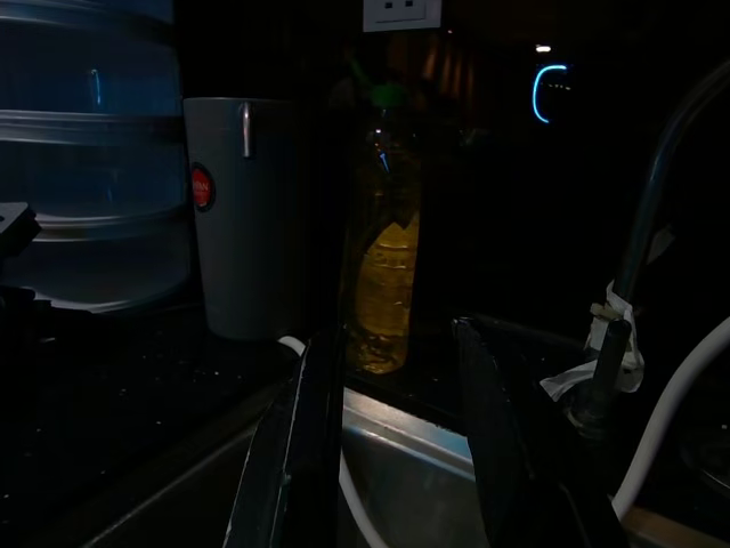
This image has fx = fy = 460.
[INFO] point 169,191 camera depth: 57.4 centimeters
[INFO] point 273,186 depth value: 43.4 centimeters
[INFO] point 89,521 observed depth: 29.3 centimeters
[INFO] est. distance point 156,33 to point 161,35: 0.6 centimeters
